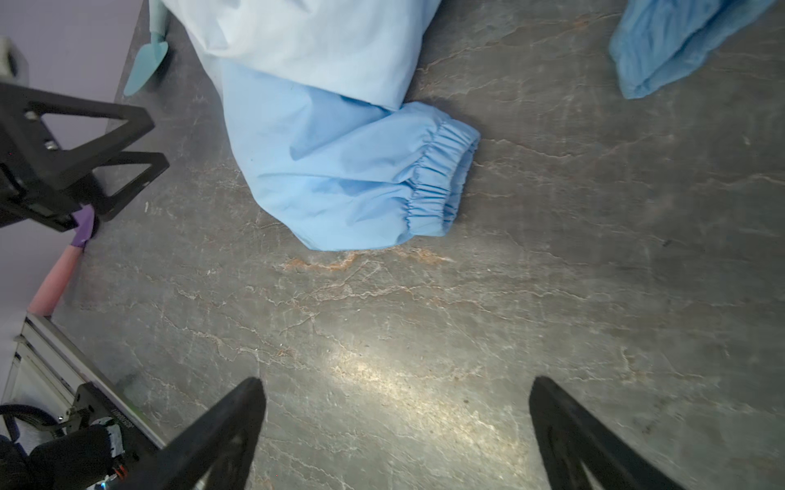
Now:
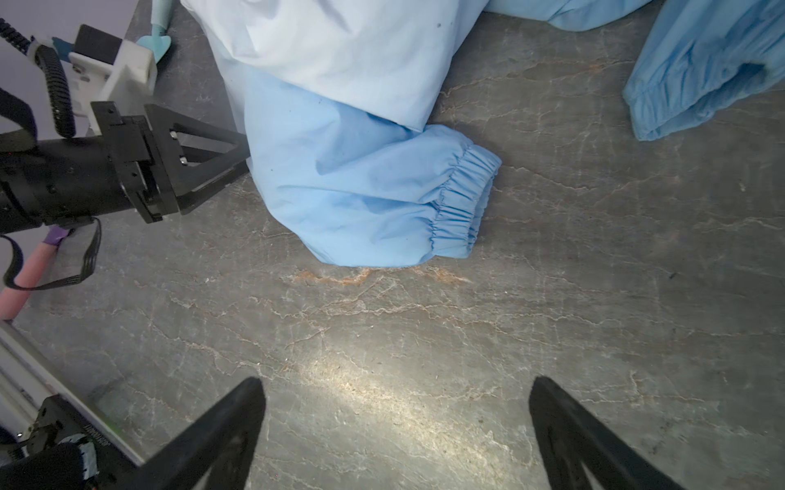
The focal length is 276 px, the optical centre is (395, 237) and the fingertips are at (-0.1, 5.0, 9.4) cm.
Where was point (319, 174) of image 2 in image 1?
[293, 159]
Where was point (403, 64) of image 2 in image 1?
[368, 41]
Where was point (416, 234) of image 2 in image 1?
[391, 214]
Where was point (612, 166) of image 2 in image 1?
[599, 130]
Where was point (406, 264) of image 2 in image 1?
[386, 245]
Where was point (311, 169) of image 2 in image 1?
[286, 155]
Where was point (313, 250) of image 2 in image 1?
[300, 237]
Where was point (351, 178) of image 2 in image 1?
[324, 162]
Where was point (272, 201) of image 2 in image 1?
[257, 191]
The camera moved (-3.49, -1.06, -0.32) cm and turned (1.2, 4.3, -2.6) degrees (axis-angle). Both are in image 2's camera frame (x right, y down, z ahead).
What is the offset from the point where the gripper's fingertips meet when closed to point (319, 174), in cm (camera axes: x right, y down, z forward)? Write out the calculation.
Match in image 1: (293, 159)
Lens distortion: small
Without the rotation = (293, 159) rotated by (-1.2, -4.3, 2.6) degrees = (273, 158)
Disparity in x = 273 - 319 = -46 px
Pixels from centre = 273 - 395 = -122 px
Depth = (focal length * move right - pixels from centre * move ahead) / disparity = (276 * (-3.49) - (-122) * (-0.32)) / (-46) = (-963.24 - 39.04) / (-46) = -1002.28 / (-46) = 21.8 cm
Right of the camera: about -6.1 cm
Down from the camera: about -4.7 cm
From the fingertips = (right, down, depth) - fingertips = (-6.1, -4.7, 21.8) - (-0.1, 5.0, 9.4) = (-6.0, -9.7, 12.4) cm
Is that point where the fingertips would close? no
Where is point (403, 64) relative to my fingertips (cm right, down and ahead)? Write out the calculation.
Match in image 1: (368, 41)
Lens distortion: small
Without the rotation = (368, 41) rotated by (-1.2, -4.3, 2.6) degrees = (356, 46)
Disparity in x = 356 - 403 = -47 px
Pixels from centre = 356 - 395 = -39 px
Depth = (focal length * move right - pixels from centre * move ahead) / disparity = (276 * (-3.49) - (-39) * (-0.32)) / (-47) = (-963.24 - 12.48) / (-47) = -975.72 / (-47) = 20.8 cm
Right of the camera: about 0.6 cm
Down from the camera: about -12.2 cm
From the fingertips = (right, down, depth) - fingertips = (0.6, -12.2, 20.8) - (-0.1, 5.0, 9.4) = (0.7, -17.2, 11.4) cm
Is that point where the fingertips would close? no
